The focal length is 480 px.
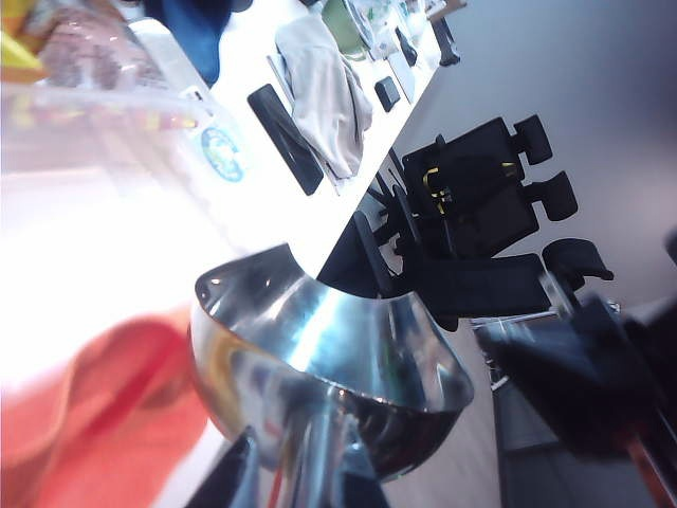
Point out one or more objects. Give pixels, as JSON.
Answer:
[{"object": "transparent plastic box", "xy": [86, 118]}, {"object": "shiny bowl", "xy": [329, 361]}]

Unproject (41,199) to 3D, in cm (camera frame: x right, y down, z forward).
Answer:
(-21.9, -4.0, 34.6)

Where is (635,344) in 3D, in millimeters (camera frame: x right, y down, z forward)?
(163, 51, 273)

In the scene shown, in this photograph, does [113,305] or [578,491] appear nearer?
[113,305]

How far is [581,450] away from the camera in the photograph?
258mm

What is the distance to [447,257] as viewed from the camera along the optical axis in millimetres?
2051

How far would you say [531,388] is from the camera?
0.840ft

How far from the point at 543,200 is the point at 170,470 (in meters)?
2.345

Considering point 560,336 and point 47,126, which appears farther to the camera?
point 47,126

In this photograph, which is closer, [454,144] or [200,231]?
[200,231]

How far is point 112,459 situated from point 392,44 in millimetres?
1298

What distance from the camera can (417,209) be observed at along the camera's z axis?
2.733 metres

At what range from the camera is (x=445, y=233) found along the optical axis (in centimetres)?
208.9

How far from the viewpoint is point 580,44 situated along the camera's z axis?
2.862 meters

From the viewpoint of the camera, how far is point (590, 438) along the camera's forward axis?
25.6 cm

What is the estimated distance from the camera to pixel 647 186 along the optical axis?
3.171m

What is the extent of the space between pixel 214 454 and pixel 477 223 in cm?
245.4

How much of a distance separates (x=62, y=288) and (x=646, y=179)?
11.743 ft
